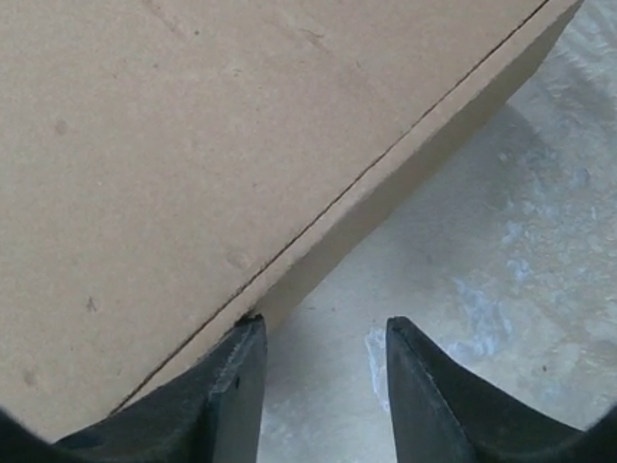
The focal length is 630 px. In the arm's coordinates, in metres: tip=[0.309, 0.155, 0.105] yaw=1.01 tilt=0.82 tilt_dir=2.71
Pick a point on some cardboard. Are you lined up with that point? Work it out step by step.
Cardboard: pixel (104, 69)
Going straight down, the gripper lands at: (361, 268)
Gap right in the image ≈ -0.057 m
Gap up in the image ≈ 0.059 m
Image right, in the arm's axes = (cos(yaw), sin(yaw)) = (cos(1.01), sin(1.01)) = (0.532, 0.847)
Image up, in the arm's axes = (-sin(yaw), cos(yaw)) = (-0.847, 0.532)
Move = gap right × image right + gap up × image up = -0.057 × (0.532, 0.847) + 0.059 × (-0.847, 0.532) = (-0.080, -0.017) m
New position = tip + move = (0.309, 0.155) + (-0.080, -0.017) = (0.229, 0.138) m
Length of the move = √((-0.080)² + (-0.017)²) = 0.082 m
Lined up (within 0.02 m)? 0.082 ≥ 0.02, so no
